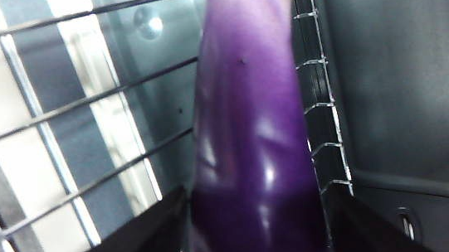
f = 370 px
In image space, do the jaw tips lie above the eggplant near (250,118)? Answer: No
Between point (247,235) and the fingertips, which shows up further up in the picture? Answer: The fingertips
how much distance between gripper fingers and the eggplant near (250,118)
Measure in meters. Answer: About 0.035 meters
